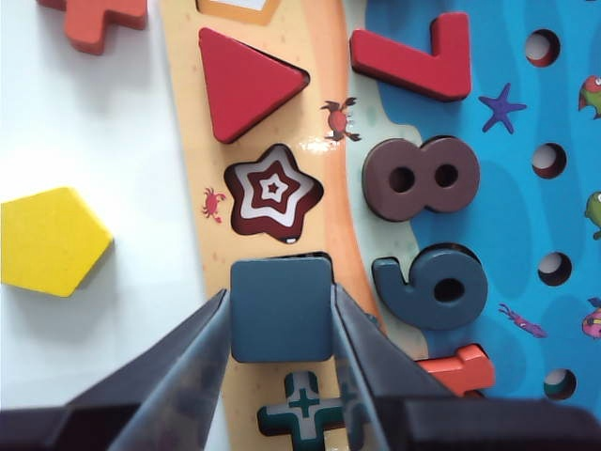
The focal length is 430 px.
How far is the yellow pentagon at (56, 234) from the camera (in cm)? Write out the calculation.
True size: about 3.3 cm
Edge pixels: (56, 188), (56, 294)
Size in pixels = 294 - 188 = 106 px
Distance = focal length * true size / size in pixels = 430 * 3.3 / 106 = 13.4 cm
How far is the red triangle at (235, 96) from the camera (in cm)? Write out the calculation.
True size: about 3.1 cm
Edge pixels: (217, 139), (257, 49)
Size in pixels = sqrt((257 - 217)^2 + (139 - 49)^2) = 98 px
Distance = focal length * true size / size in pixels = 430 * 3.1 / 98 = 13.6 cm
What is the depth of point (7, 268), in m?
0.129
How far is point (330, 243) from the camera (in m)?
0.151
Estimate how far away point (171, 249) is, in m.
0.153
